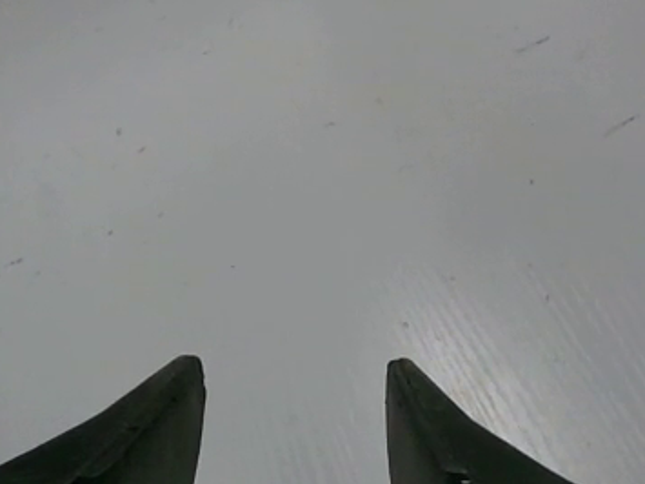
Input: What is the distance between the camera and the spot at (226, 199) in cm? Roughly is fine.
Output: 36
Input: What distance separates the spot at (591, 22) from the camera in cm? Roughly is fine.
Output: 34
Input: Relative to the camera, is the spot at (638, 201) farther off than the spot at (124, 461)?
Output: Yes.
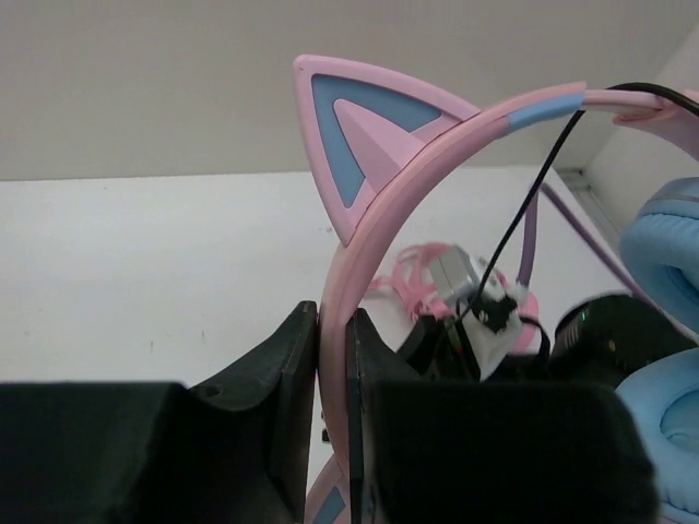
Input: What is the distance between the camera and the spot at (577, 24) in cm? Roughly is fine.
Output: 66
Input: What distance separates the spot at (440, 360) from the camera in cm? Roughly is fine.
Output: 28
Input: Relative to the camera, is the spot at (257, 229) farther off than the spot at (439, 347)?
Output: Yes.
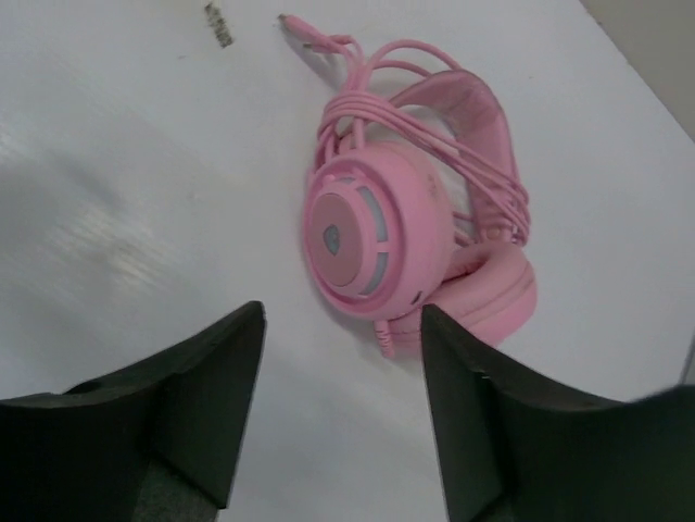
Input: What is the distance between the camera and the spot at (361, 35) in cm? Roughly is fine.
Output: 34
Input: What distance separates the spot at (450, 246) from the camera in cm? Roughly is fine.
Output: 23
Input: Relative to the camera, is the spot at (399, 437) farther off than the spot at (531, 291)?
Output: Yes.
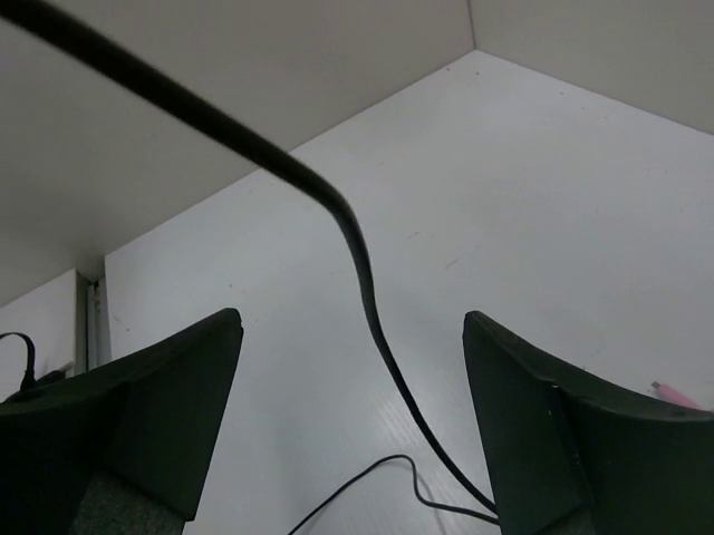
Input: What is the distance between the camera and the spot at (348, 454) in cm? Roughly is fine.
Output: 35
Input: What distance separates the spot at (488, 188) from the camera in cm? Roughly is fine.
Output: 51
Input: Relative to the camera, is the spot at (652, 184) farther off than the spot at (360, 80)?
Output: No.
